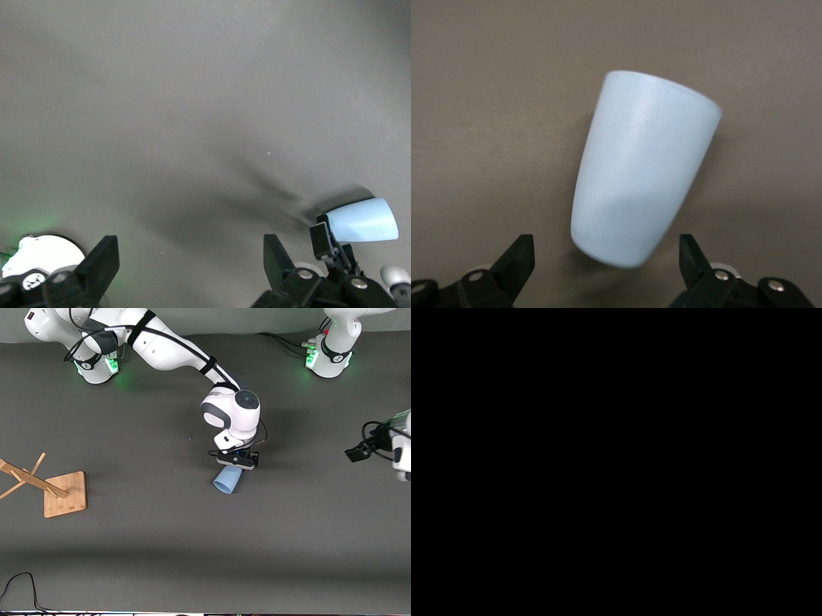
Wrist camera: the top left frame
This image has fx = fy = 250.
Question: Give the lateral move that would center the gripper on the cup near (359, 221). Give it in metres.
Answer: 0.290 metres right.

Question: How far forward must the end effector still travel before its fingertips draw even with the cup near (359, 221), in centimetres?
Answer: 28.4 centimetres forward.

